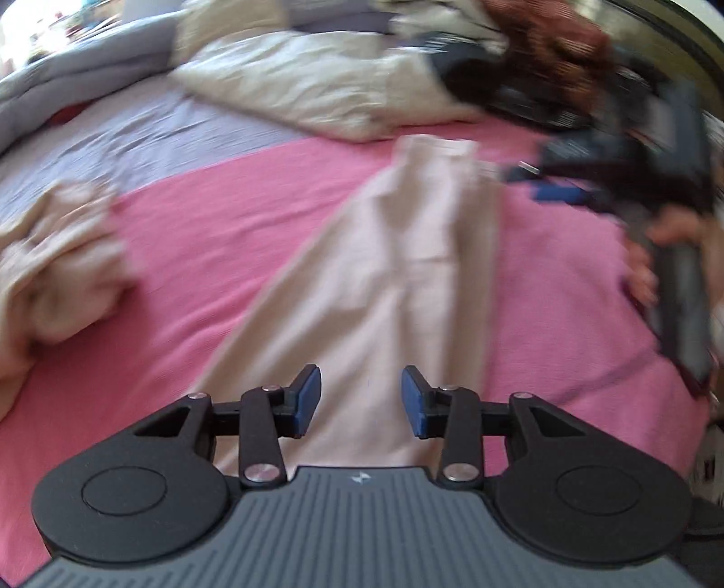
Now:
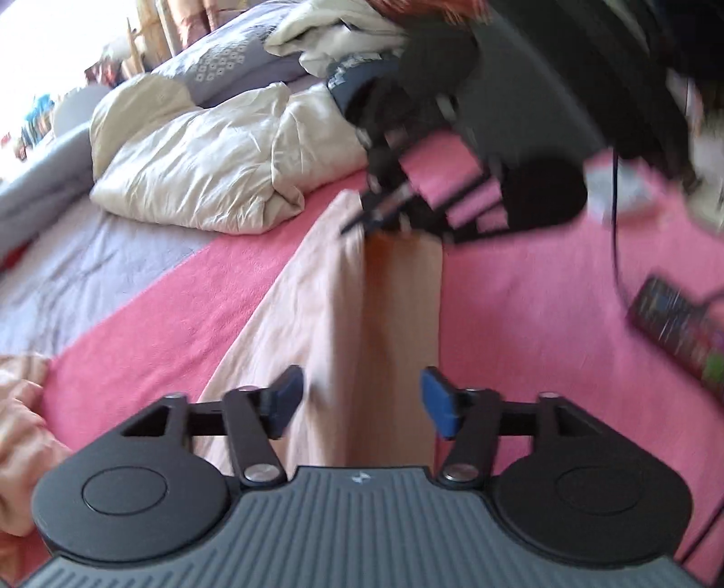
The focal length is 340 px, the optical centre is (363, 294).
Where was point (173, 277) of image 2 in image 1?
[272, 153]
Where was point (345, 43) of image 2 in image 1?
[446, 22]
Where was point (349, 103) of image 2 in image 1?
[448, 71]
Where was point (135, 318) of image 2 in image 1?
[230, 175]
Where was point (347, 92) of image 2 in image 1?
[446, 61]
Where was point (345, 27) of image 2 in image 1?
[448, 9]
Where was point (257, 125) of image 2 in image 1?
[362, 61]
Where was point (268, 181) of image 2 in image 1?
[372, 106]
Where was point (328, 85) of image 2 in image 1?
[427, 49]
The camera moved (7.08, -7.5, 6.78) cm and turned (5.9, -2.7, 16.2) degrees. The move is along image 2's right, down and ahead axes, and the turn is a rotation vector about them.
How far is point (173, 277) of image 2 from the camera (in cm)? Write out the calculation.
Same point in image 1: (272, 153)
Lens distortion: too large to triangulate
Depth ≈ 31.1 cm
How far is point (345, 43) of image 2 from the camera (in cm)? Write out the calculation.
Same point in image 1: (446, 22)
Lens distortion: too large to triangulate
Depth ≈ 44.5 cm
